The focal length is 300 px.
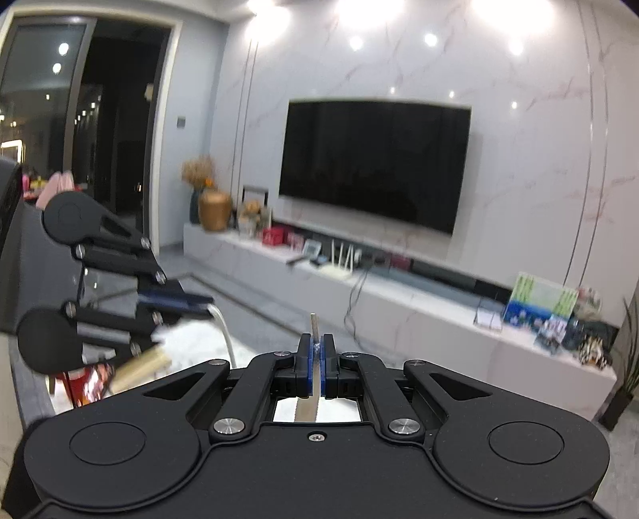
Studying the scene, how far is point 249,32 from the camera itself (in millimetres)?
2066

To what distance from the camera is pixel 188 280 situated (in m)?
2.23

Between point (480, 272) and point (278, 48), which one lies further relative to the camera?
point (278, 48)

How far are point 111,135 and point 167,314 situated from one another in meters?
3.15

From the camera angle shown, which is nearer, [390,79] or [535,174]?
[535,174]

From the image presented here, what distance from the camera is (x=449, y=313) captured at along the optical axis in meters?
1.47

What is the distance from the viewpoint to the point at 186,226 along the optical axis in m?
2.63

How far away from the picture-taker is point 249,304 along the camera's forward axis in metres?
2.01

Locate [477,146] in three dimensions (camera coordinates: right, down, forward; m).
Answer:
(0.844, -0.653, 1.328)

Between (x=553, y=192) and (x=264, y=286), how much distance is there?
1.93 meters

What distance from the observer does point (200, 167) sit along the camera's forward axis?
242.5cm

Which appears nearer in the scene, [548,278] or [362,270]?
[548,278]

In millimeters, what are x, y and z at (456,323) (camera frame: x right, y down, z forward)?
(693, 271, 1369)

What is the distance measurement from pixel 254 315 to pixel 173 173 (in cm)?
169.3

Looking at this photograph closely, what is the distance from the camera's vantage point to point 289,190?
201.2 centimetres

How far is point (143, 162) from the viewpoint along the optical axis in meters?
2.53

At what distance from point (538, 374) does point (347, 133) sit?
171.2 cm
